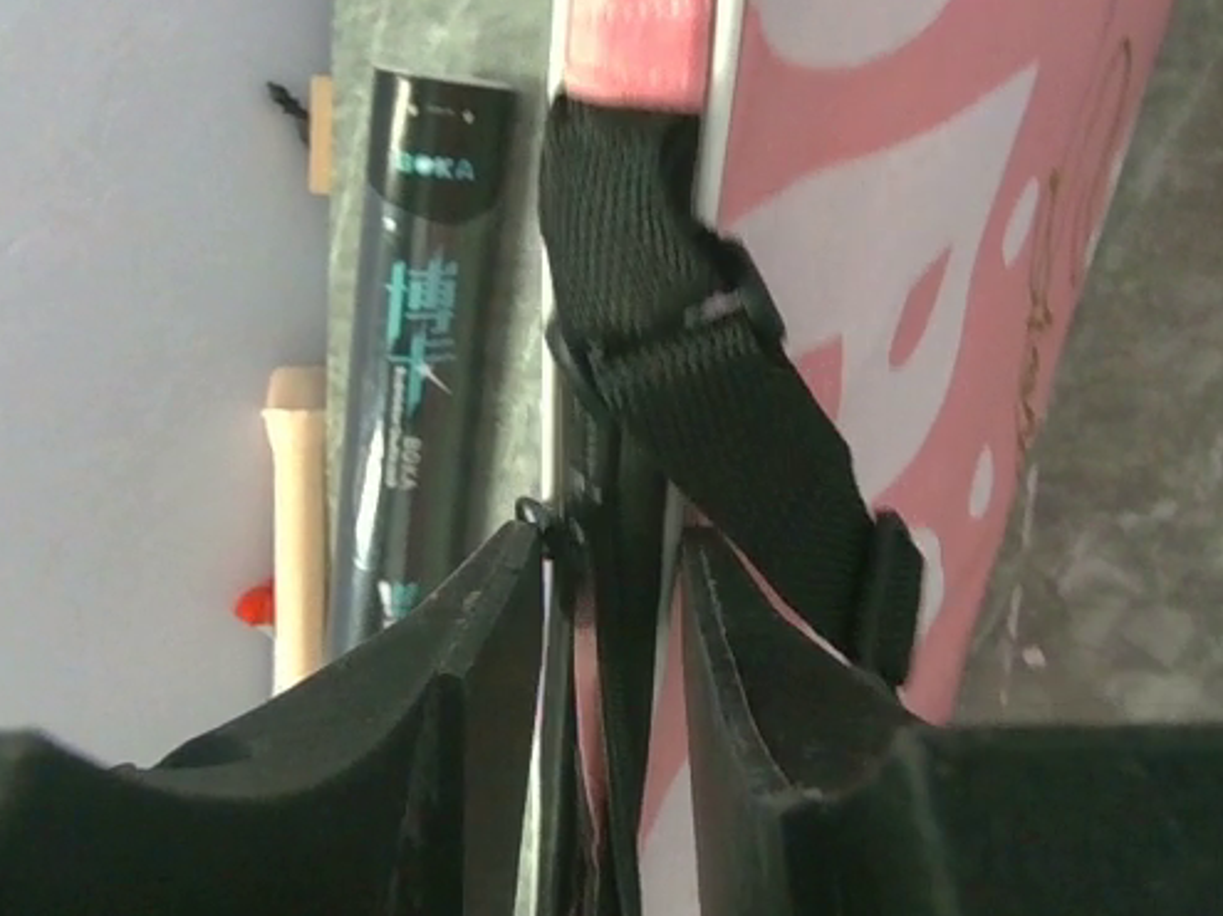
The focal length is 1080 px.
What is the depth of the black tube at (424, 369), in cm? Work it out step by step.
Real span ≈ 6.6 cm
Opposite edges: (351, 363), (484, 375)
Span in pixels = √((484 - 351)² + (375 - 363)²) = 134 px
Depth = focal length × real span / span in pixels = 1080 × 6.6 / 134 = 53.2 cm
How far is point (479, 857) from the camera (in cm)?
9.6
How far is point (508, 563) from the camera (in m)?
0.12
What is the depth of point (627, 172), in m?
0.11
